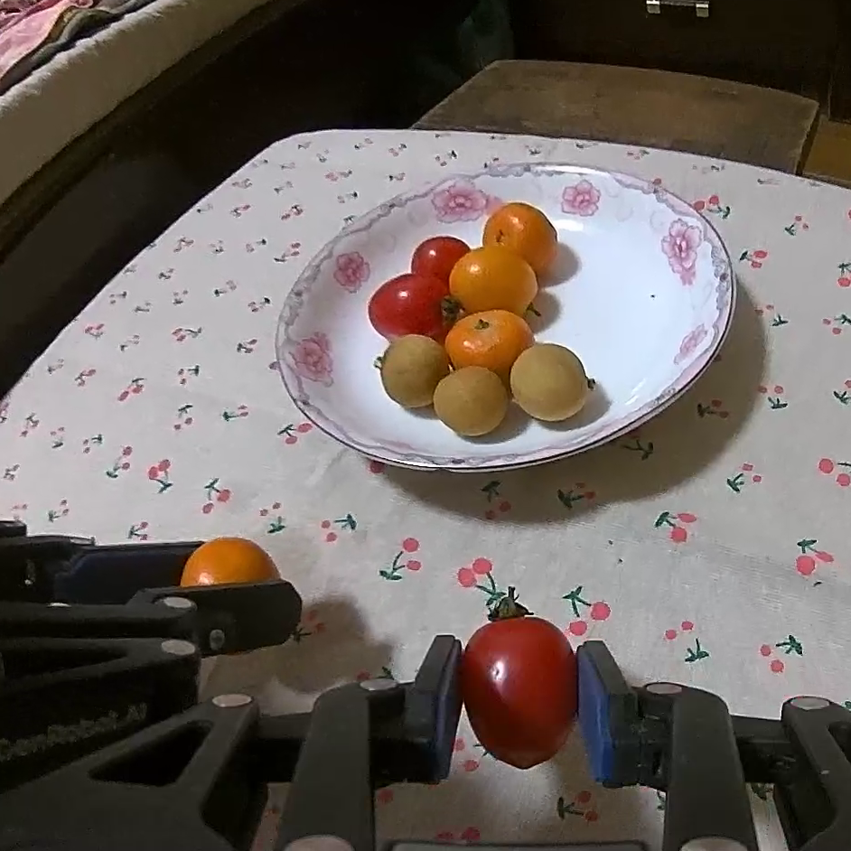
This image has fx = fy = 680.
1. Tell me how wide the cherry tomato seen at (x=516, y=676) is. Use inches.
1.1 in
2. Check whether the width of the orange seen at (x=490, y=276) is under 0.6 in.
Nope
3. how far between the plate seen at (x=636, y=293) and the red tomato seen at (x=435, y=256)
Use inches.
3.5 in
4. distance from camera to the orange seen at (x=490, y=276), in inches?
10.4 in
